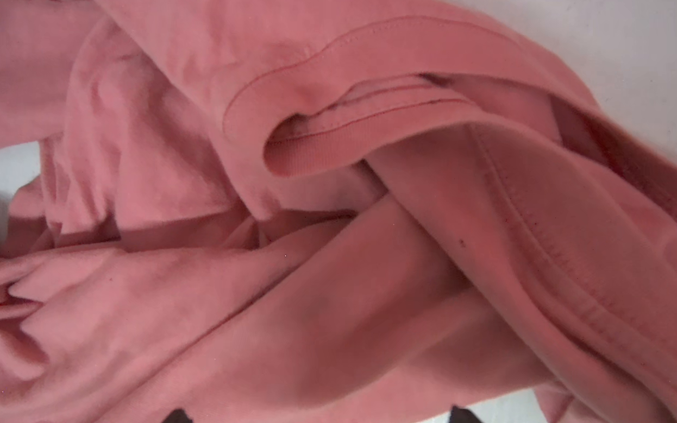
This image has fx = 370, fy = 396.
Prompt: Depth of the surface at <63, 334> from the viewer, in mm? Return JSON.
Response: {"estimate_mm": 157}

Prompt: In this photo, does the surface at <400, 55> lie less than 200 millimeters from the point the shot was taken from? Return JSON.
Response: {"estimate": true}

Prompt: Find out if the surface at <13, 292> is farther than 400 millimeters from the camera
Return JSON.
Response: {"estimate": false}

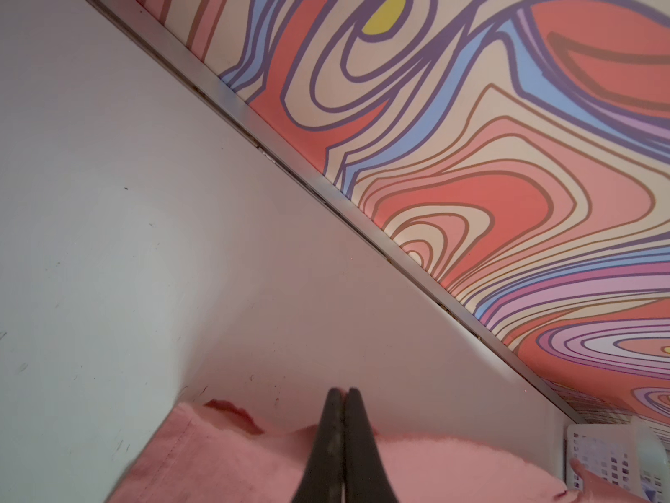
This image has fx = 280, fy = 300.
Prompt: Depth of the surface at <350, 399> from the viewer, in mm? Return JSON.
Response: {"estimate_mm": 86}

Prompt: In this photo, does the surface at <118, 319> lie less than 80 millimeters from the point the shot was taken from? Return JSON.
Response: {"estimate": false}

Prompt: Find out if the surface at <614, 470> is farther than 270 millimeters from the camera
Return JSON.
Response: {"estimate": true}

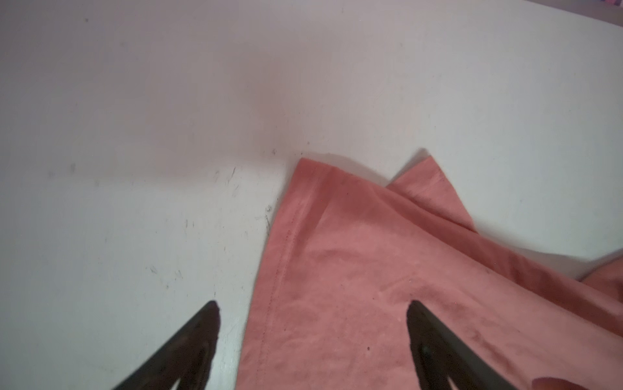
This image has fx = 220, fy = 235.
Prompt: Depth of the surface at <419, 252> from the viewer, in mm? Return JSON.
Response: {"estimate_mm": 182}

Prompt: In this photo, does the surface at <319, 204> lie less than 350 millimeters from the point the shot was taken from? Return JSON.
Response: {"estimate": true}

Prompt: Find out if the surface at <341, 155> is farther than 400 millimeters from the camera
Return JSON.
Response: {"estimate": false}

